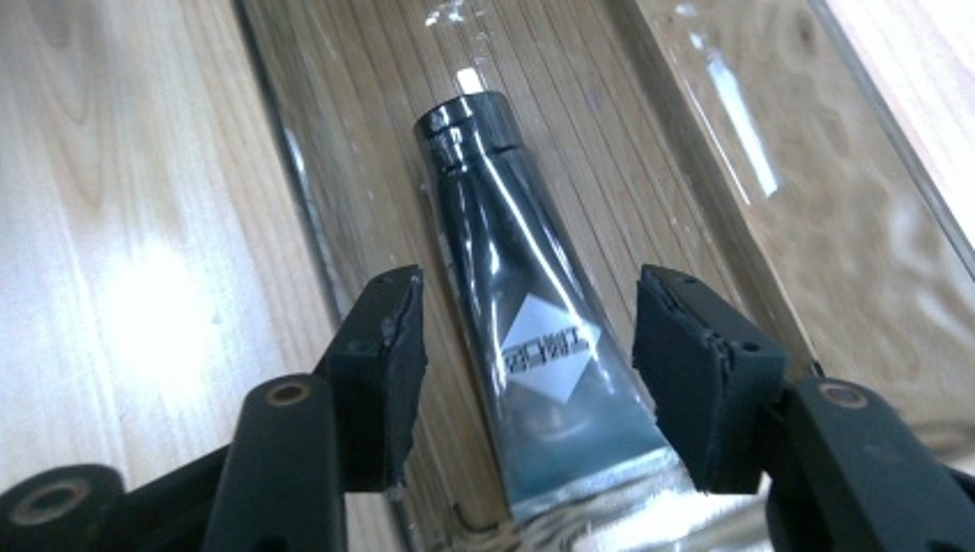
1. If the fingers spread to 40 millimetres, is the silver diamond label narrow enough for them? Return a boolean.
true
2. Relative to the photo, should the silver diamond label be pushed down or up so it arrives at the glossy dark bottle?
down
